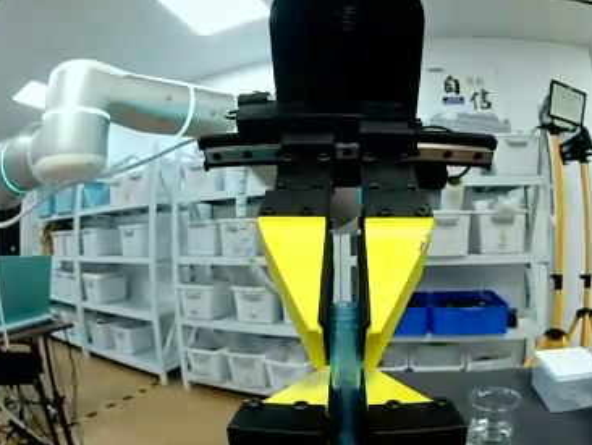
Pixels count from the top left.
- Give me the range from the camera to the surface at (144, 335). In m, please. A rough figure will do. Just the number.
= 2.7
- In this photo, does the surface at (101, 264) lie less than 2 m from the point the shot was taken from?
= No
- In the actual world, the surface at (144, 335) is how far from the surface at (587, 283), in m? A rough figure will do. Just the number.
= 3.3
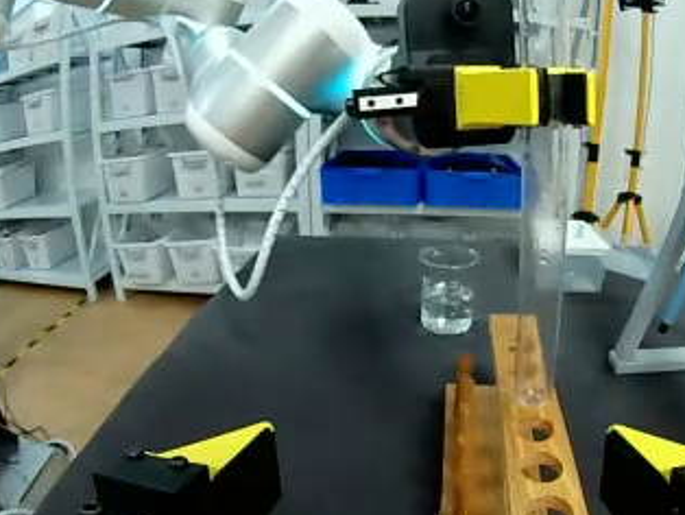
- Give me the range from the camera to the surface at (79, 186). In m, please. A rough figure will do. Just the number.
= 2.6
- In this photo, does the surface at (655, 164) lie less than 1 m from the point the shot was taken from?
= No
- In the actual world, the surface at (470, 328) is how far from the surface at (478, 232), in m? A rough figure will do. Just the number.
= 1.8
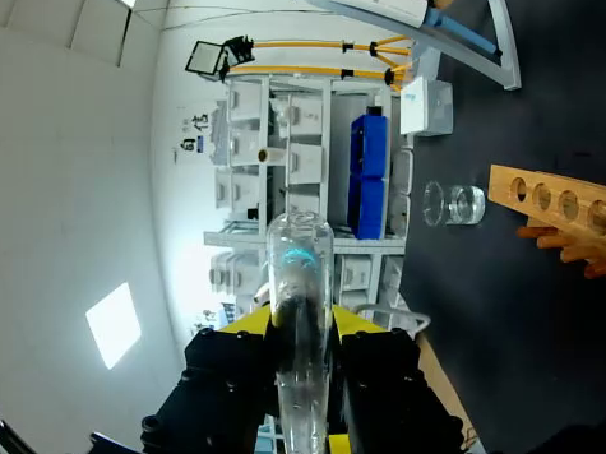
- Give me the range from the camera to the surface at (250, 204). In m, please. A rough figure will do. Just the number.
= 2.0
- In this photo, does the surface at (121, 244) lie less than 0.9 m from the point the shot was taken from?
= No
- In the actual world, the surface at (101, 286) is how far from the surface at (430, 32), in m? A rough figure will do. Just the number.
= 2.4
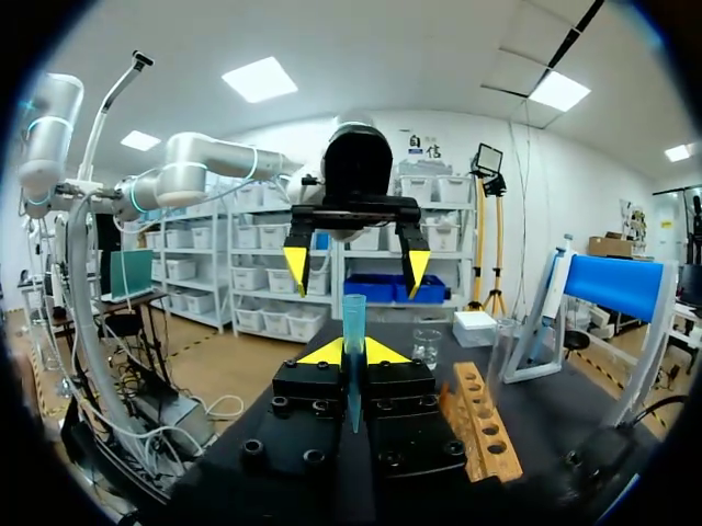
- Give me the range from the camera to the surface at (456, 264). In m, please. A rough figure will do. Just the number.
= 2.3
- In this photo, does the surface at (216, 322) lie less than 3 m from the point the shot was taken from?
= Yes
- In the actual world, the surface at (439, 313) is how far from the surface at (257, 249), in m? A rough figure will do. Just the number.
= 1.9
